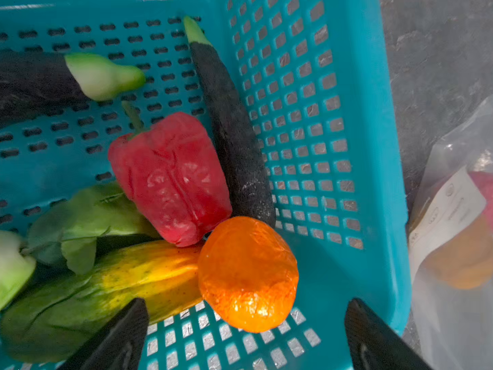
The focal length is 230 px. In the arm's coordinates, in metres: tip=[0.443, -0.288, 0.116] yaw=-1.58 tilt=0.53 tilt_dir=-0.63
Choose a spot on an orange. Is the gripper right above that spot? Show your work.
Orange: at (246, 273)
Spot straight below the gripper: (232, 294)
Gap right in the image ≈ 0.007 m
Gap up in the image ≈ 0.008 m
Image right, in the arm's axes = (cos(yaw), sin(yaw)) = (cos(-1.58), sin(-1.58)) = (-0.009, -1.000)
Image up, in the arm's axes = (-sin(yaw), cos(yaw)) = (1.000, -0.009)
Move = gap right * image right + gap up * image up = 0.007 * (-0.009, -1.000) + 0.008 * (1.000, -0.009) = (0.008, -0.007) m
Goal = tip + move = (0.443, -0.288) + (0.008, -0.007) = (0.451, -0.295) m
Distance to move = sqrt(0.008^2 + (-0.007)^2) = 0.011 m
Lined up (within 0.02 m)? 0.011 < 0.02, so yes
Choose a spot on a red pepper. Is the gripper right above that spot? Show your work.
Red pepper: at (169, 176)
Spot straight below the gripper: (232, 294)
Gap right in the image ≈ -0.027 m
Gap up in the image ≈ 0.053 m
Image right, in the arm's axes = (cos(yaw), sin(yaw)) = (cos(-1.58), sin(-1.58)) = (-0.009, -1.000)
Image up, in the arm's axes = (-sin(yaw), cos(yaw)) = (1.000, -0.009)
Move = gap right * image right + gap up * image up = -0.027 * (-0.009, -1.000) + 0.053 * (1.000, -0.009) = (0.053, 0.027) m
Goal = tip + move = (0.443, -0.288) + (0.053, 0.027) = (0.496, -0.261) m
Distance to move = sqrt(0.053^2 + 0.027^2) = 0.059 m
Lined up (within 0.02 m)? 0.059 >= 0.02, so no
